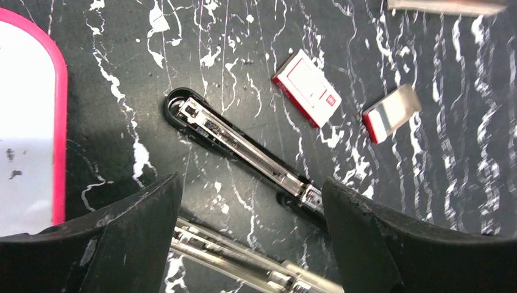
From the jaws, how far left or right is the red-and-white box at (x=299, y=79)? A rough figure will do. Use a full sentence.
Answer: Measured left/right from the fingertips, the red-and-white box at (x=299, y=79) sits 0.05 m right.
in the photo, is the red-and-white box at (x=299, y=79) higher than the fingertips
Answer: Yes.
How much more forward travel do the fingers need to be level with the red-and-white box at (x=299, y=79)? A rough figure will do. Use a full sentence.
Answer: The fingertips would draw level with the red-and-white box at (x=299, y=79) after a forward move of 0.13 m.
